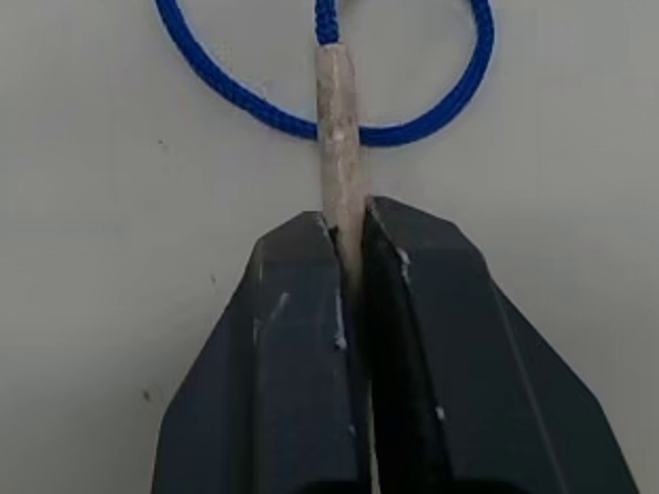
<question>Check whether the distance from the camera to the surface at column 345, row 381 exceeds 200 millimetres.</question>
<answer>no</answer>
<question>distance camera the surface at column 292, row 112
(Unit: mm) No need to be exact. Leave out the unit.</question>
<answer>106</answer>
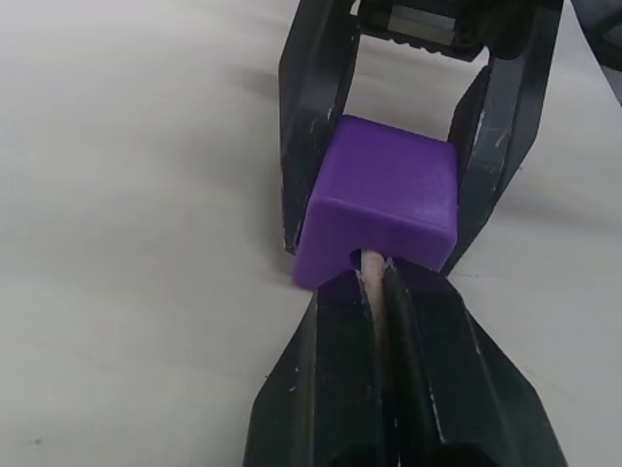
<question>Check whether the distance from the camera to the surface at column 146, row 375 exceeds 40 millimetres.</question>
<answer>yes</answer>
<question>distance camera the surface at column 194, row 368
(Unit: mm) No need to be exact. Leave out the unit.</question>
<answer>103</answer>
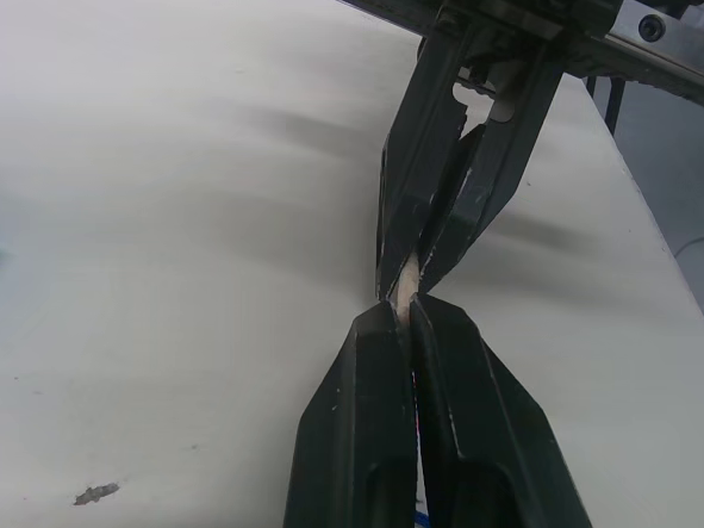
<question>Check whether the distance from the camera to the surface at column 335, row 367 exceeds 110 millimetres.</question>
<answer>no</answer>
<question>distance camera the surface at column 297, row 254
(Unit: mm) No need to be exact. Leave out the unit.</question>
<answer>135</answer>
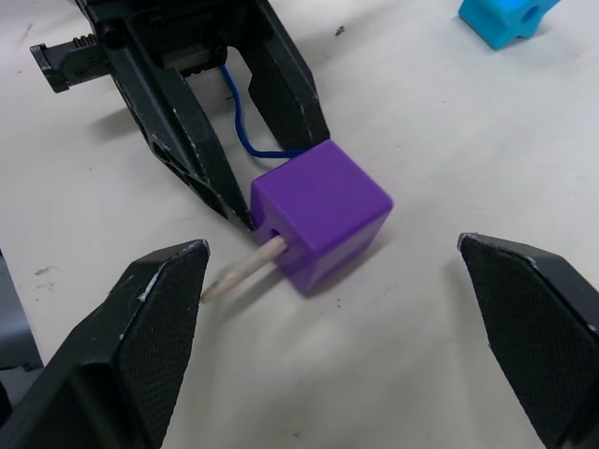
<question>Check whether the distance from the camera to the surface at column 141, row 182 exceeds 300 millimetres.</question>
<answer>no</answer>
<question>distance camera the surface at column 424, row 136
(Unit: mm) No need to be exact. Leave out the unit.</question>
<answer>140</answer>
